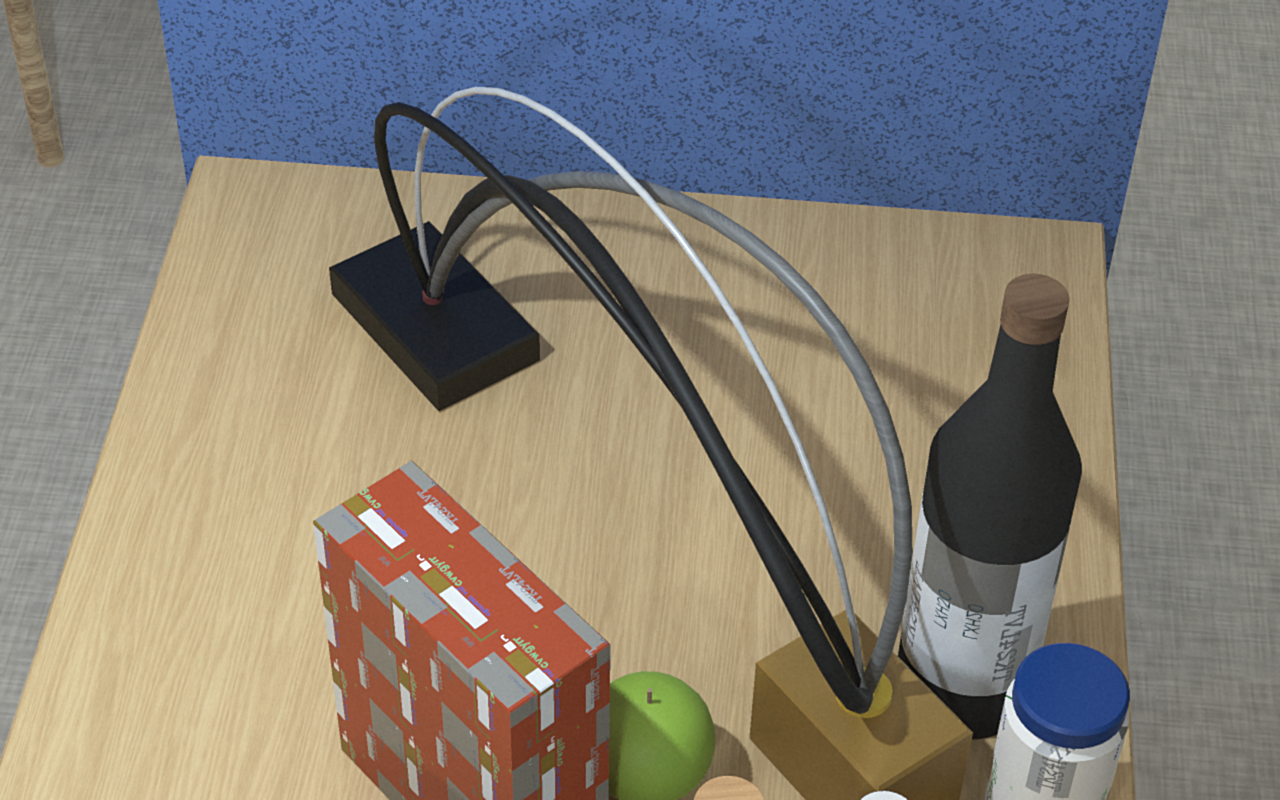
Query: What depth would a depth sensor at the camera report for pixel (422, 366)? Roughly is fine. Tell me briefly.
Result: The distance between the lens and pixel (422, 366) is 1.5 m.
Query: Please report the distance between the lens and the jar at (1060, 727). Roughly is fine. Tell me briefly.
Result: From where the picture was taken, the jar at (1060, 727) is about 1.2 m away.
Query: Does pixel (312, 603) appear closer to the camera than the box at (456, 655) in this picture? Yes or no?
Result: No
